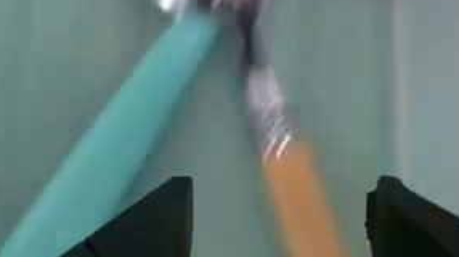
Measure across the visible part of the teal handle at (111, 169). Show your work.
Physical size ≈ 1.8 cm
Opposite edges: (76, 144), (130, 184)
Size in the image = √((130 − 76)² + (184 − 144)²) = 67 px
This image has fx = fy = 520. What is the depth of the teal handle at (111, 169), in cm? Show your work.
Distance from the camera = focal length × physical size ÷ size in the image = 520 × 1.8 ÷ 67 = 14.0 cm
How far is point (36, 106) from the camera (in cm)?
13.7
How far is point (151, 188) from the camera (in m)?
0.141
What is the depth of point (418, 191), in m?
0.152
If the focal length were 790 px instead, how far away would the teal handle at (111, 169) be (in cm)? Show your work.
Distance from the camera = focal length × physical size ÷ size in the image = 790 × 1.8 ÷ 67 = 21.2 cm
